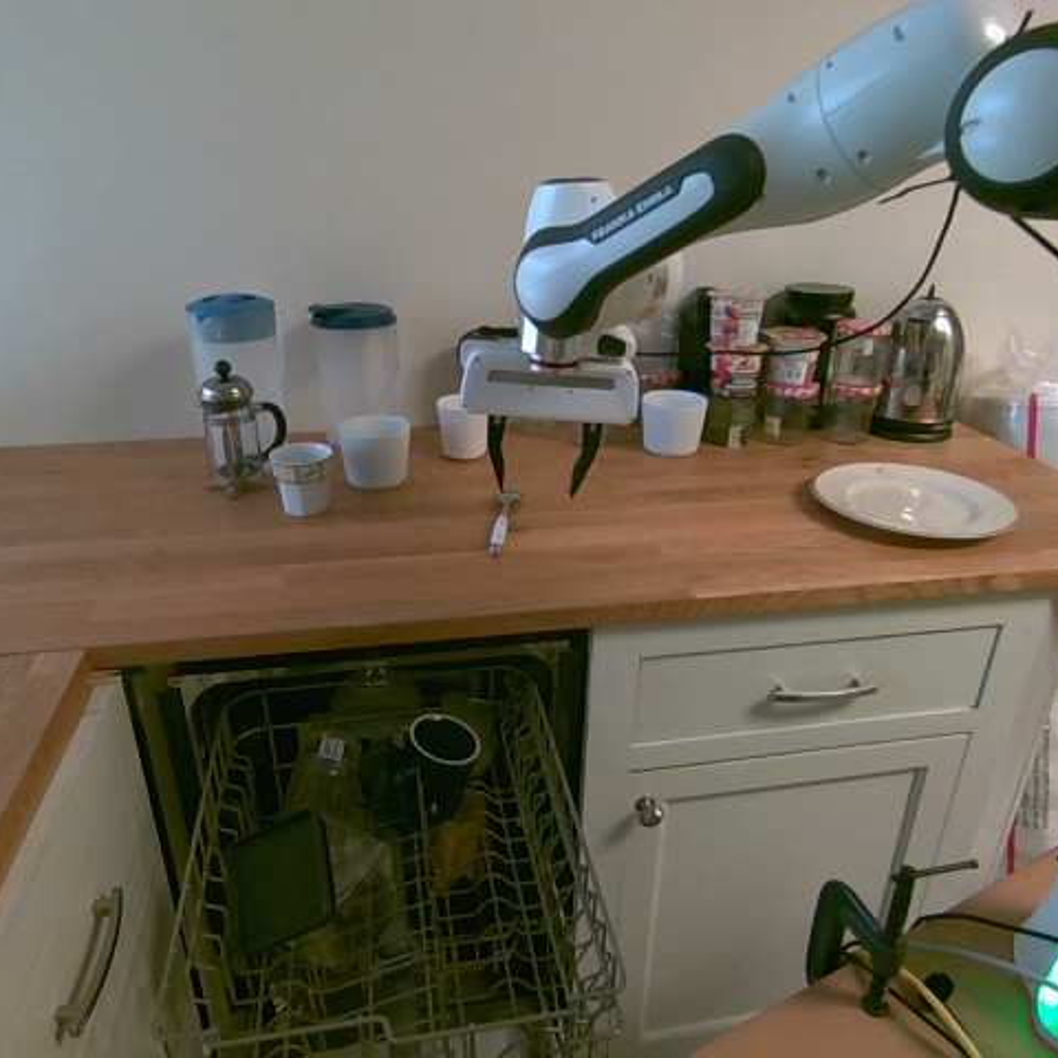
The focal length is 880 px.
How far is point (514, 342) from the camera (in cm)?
96.5
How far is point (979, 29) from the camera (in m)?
0.562
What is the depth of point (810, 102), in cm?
64.1
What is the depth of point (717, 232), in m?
0.701
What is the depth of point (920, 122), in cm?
59.8
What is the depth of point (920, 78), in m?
0.582
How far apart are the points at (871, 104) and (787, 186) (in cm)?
7.7
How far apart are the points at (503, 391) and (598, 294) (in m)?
0.234
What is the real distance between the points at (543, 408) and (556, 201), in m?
0.223
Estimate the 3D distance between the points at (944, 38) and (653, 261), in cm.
24.3
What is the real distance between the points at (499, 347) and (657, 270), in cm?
20.6
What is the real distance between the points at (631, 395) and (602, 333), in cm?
8.0
